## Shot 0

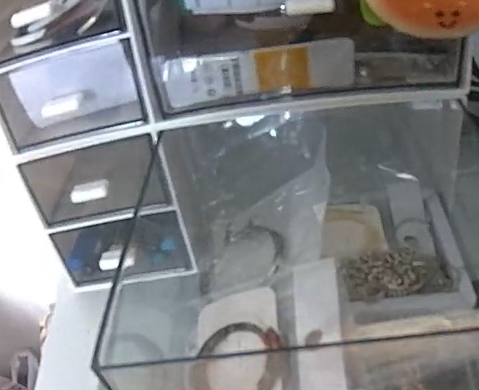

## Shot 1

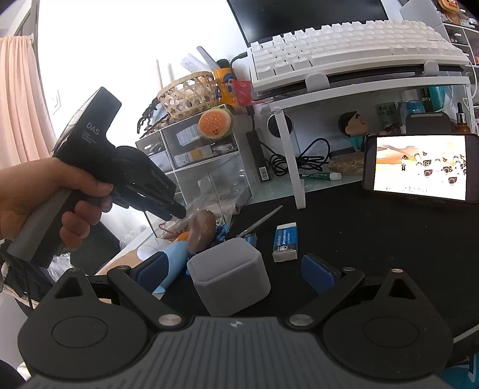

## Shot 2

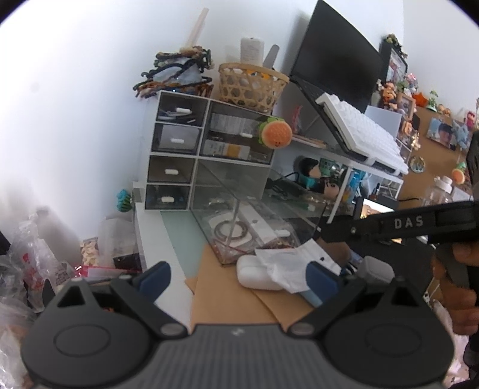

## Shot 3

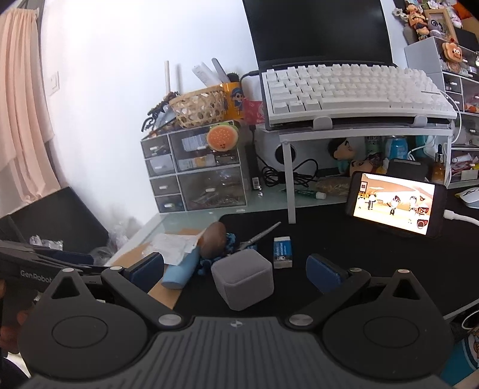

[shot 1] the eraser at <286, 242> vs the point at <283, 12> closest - The eraser at <286, 242>
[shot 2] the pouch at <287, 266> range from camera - 0.230 m
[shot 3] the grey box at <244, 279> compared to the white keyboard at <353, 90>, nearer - The grey box
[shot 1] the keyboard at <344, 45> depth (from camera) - 0.206 m
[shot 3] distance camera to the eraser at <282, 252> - 0.278 m
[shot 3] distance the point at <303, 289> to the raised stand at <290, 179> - 0.168 m
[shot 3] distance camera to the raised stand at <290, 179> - 0.328 m
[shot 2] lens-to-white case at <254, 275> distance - 0.225 m
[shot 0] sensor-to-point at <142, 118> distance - 0.251 m
